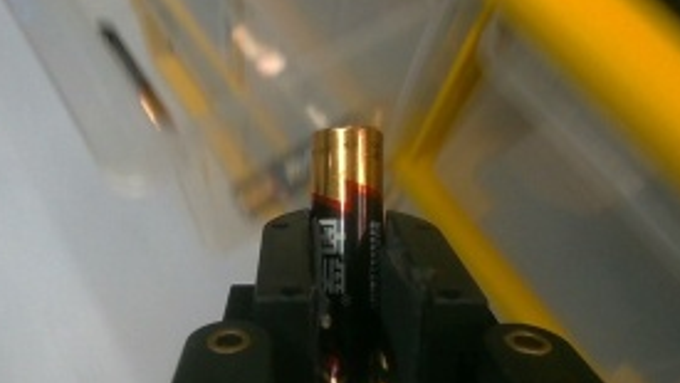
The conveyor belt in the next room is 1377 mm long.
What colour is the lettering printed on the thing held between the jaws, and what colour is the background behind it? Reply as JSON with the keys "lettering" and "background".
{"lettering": "white", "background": "black"}
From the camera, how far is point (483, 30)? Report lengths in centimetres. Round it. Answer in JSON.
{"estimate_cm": 13}
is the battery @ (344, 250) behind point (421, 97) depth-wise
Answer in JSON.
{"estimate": false}
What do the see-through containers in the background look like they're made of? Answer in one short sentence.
They appear to be made of clear plastic.
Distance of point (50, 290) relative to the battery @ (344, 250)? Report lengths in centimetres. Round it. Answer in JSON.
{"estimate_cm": 35}
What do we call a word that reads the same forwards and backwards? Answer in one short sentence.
It is called a palindrome.
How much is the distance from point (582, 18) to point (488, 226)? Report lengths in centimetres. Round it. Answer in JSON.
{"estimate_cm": 9}
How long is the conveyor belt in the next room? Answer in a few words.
1377 mm
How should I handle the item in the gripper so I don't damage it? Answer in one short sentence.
Hold it gently around its sides, without crushing or puncturing the casing.
